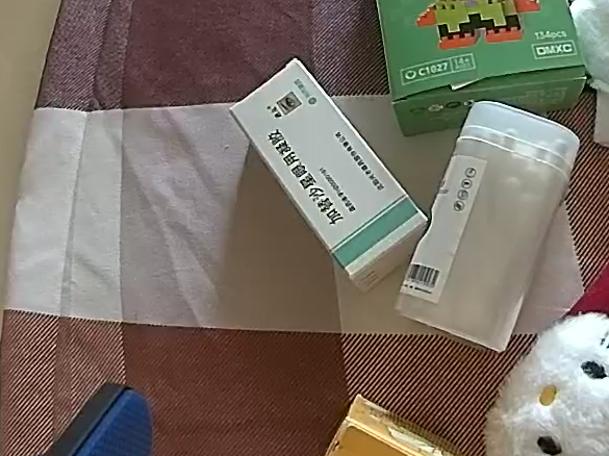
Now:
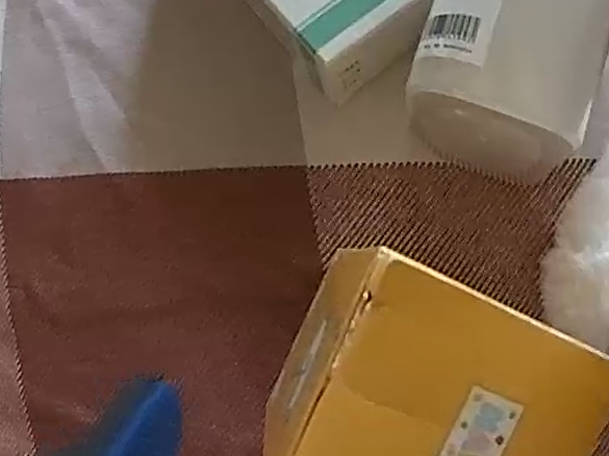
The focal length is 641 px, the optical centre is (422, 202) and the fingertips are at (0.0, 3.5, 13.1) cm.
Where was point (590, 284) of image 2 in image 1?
[508, 436]
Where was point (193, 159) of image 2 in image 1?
[262, 323]
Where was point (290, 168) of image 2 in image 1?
[330, 334]
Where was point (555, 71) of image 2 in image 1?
[494, 295]
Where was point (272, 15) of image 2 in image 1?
[315, 233]
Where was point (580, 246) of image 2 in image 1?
[507, 409]
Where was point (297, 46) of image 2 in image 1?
[332, 257]
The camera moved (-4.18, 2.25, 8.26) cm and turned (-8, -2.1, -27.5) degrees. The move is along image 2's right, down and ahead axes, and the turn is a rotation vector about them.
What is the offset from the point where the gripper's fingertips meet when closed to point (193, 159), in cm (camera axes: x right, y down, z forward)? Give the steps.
Same point in image 1: (262, 323)
Lens distortion: too large to triangulate
Depth ≈ 17.5 cm
Right of the camera ≈ -6.6 cm
Down from the camera ≈ -1.2 cm
Offset = (right, down, depth) − fingertips = (-6.6, -1.2, 17.5) − (0.0, 3.5, 13.1) = (-6.6, -4.7, 4.4) cm
Would the fingertips close on that exact spot? no
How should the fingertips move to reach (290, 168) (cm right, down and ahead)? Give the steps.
Same point in image 1: (330, 334)
Lens distortion: too large to triangulate
Depth ≈ 17.6 cm
Right of the camera = (x − centre x) × depth ÷ focal length = (290 − 422) × 17.6 ÷ 641 = -3.6 cm
Down from the camera = (y − centre y) × depth ÷ focal length = (168 − 202) × 17.6 ÷ 641 = -0.9 cm
Offset = (right, down, depth) − fingertips = (-3.6, -0.9, 17.6) − (0.0, 3.5, 13.1) = (-3.6, -4.4, 4.5) cm
Would the fingertips close on that exact spot? no
